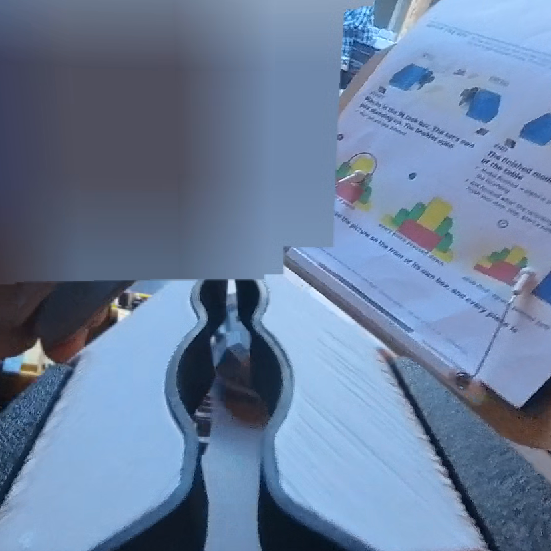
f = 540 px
Between the spot at pixel (195,354) and the spot at pixel (197,538), the one closer to the camera is the spot at pixel (197,538).
Of the pair the spot at pixel (267,323) and the spot at pixel (25,476), the one farther out is the spot at pixel (267,323).
Between the spot at pixel (326,331) and the spot at pixel (159,531), the more distant from the lens is the spot at pixel (326,331).
Looking through the camera, the spot at pixel (69,535) is about 6.2 centimetres away.
The spot at pixel (267,323) and the spot at pixel (25,476) are 5.2 centimetres apart.
The segment joining the spot at pixel (197,538) and the spot at pixel (159,531) has a length of 1.1 centimetres.
Taking depth into account, the spot at pixel (69,535) and the spot at pixel (326,331) are 5.9 centimetres apart.
